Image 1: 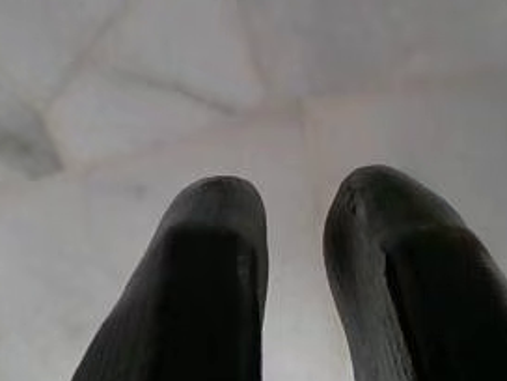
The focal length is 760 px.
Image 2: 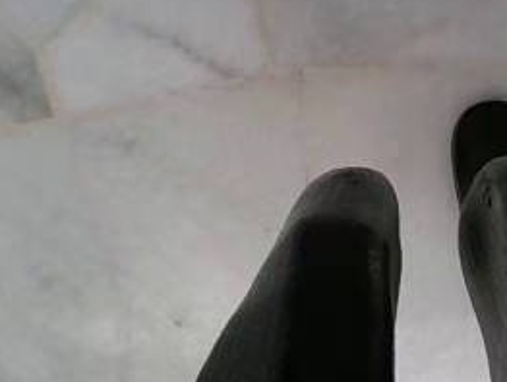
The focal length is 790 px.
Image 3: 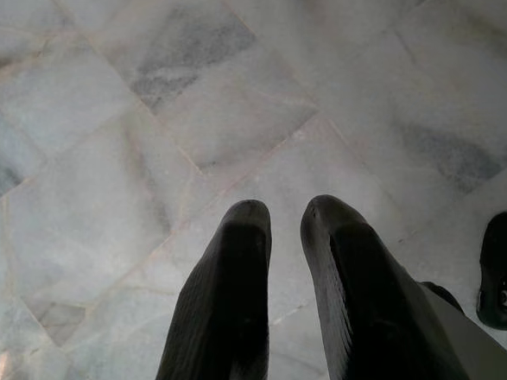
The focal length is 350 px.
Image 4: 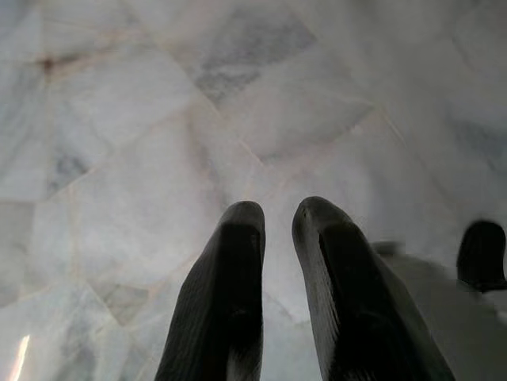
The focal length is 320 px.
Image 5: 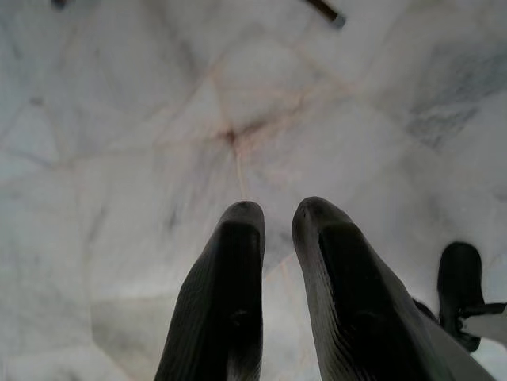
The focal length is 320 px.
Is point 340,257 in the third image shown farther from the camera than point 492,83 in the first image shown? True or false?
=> False
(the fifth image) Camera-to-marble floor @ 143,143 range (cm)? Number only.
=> 72.2
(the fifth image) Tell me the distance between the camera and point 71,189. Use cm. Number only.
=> 76.1
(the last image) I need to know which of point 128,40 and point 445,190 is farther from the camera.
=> point 128,40
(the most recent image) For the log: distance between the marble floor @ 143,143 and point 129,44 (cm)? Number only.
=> 28.0
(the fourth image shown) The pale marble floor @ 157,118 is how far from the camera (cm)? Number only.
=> 70.5
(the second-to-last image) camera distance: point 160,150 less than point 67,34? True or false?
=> True
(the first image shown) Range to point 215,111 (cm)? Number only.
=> 67.3
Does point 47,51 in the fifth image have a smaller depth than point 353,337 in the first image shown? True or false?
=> False
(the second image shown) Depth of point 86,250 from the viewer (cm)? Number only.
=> 73.1
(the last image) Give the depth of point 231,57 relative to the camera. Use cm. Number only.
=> 69.8
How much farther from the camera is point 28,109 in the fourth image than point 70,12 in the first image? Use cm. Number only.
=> 10.8
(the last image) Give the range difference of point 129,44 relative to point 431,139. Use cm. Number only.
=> 17.4
